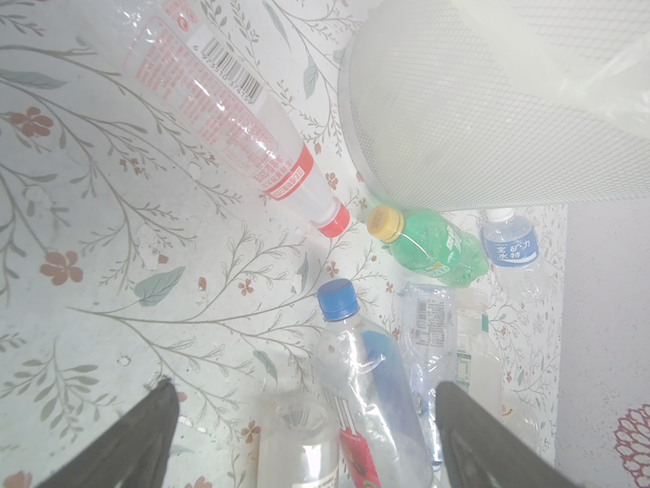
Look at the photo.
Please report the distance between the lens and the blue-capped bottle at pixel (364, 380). It's roughly 200 mm from the lens.
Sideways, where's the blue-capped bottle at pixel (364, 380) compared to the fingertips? I'd say 37 mm right.
